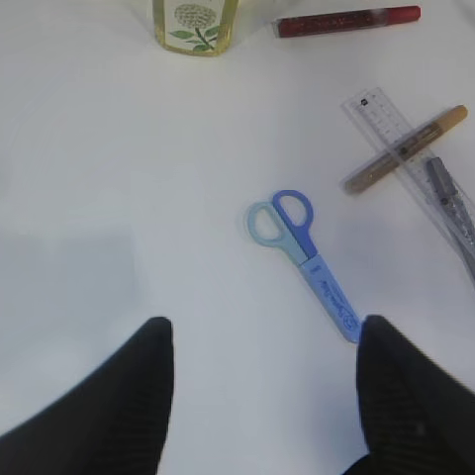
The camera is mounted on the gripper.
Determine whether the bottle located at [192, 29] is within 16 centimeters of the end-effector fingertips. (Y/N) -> N
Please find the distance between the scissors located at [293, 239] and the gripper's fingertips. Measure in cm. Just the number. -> 23.6
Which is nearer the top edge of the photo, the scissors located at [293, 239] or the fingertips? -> the scissors located at [293, 239]
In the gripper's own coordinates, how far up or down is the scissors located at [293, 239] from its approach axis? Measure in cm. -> down by 6.7
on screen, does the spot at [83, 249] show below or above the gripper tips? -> above
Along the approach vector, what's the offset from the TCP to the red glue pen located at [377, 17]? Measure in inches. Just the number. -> 13.9
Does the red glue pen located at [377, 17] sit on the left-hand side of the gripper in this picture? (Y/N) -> N
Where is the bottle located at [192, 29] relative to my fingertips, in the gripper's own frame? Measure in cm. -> left by 5.2, up by 7.6, forward by 28.2
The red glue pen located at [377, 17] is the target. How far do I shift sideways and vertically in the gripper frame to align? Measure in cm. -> right by 9.8, up by 8.5
